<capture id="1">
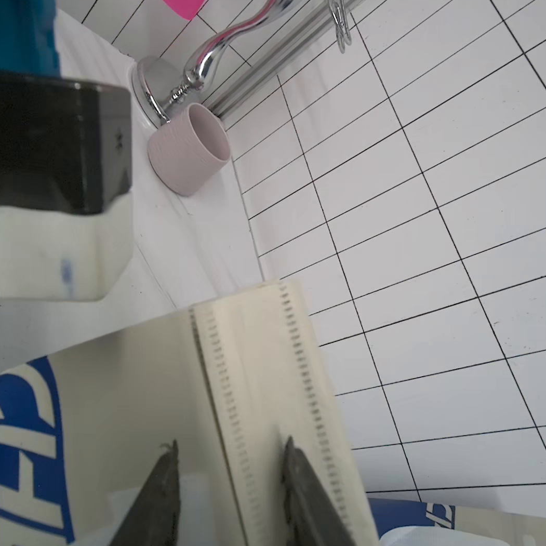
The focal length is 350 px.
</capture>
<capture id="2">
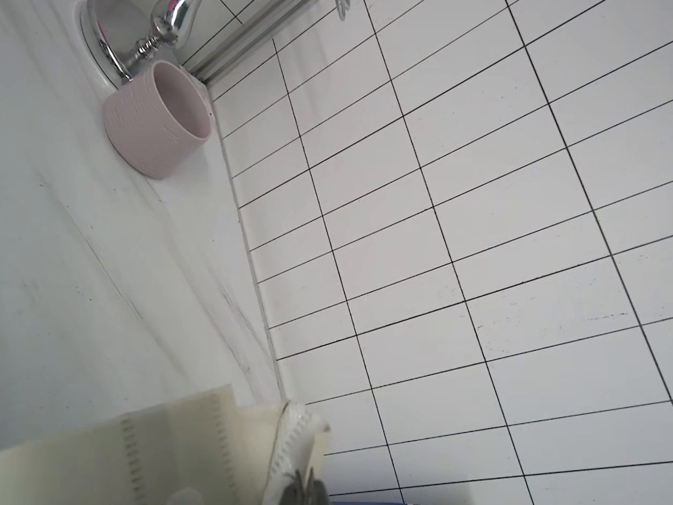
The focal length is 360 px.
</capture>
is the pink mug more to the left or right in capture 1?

left

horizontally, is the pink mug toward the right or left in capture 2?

left

